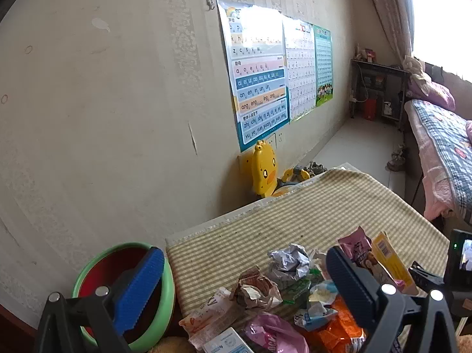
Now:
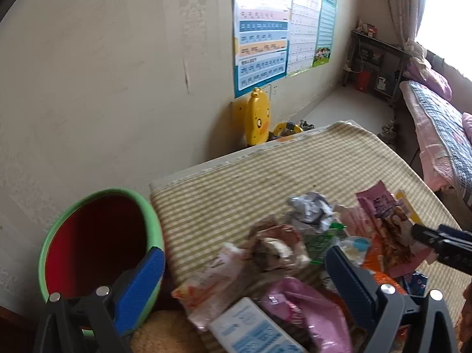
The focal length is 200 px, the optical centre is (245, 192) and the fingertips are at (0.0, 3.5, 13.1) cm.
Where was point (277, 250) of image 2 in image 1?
[248, 294]
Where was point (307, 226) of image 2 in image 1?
[284, 274]
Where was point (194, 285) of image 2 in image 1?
[194, 317]
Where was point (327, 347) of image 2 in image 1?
out of view
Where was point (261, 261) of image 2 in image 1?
[241, 301]
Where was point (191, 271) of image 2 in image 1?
[195, 308]
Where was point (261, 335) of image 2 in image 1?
out of view
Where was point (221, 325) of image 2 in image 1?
[211, 346]
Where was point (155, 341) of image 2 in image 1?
out of view
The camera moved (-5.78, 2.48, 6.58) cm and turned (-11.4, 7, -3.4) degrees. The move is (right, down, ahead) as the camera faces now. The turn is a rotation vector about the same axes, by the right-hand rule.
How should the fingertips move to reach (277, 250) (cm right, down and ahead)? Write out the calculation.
In image 1: (248, 294)
Lens distortion: significant, but it mostly cancels in the depth
Corrected for the turn = (248, 294) rotated by (11.4, -7, 3.4) degrees = (220, 248)
Parallax in x = 220 - 277 = -57 px
Pixels from centre = 220 - 245 = -25 px
Depth = (focal length × move right - pixels from centre × move ahead) / parallax = (200 × (-5.78) - (-25) × 6.58) / (-57) = (-1156 - (-164.5)) / (-57) = -991.5 / (-57) = 17.4 cm
Right of the camera ≈ 2.9 cm
Down from the camera ≈ 5.3 cm
Offset = (right, down, depth) - fingertips = (2.9, 5.3, 17.4) - (0.0, 3.5, 13.1) = (2.9, 1.8, 4.3) cm
Between the fingers? no
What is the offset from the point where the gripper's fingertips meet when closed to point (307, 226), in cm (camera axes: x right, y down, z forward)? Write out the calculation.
In image 1: (284, 274)
Lens distortion: small
Corrected for the turn = (284, 274) rotated by (11.4, -7, 3.4) degrees = (254, 231)
Parallax in x = 254 - 307 = -53 px
Pixels from centre = 254 - 245 = 9 px
Depth = (focal length × move right - pixels from centre × move ahead) / parallax = (200 × (-5.78) - 9 × 6.58) / (-53) = (-1156 - 59.22) / (-53) = -1215.22 / (-53) = 22.9 cm
Right of the camera ≈ 7.4 cm
Down from the camera ≈ 4.1 cm
Offset = (right, down, depth) - fingertips = (7.4, 4.1, 22.9) - (0.0, 3.5, 13.1) = (7.4, 0.6, 9.8) cm
Between the fingers? no
